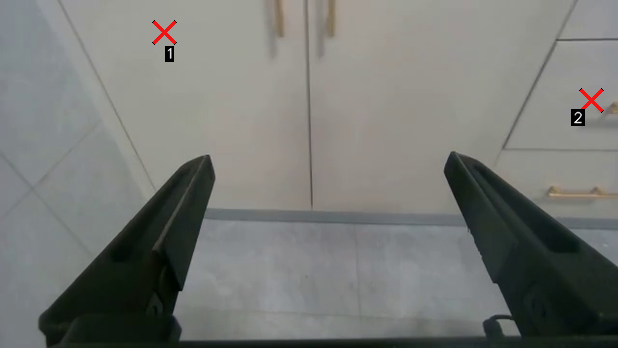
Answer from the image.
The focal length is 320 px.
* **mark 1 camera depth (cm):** 51.3
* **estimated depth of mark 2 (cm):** 56.6
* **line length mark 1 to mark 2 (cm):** 77.7
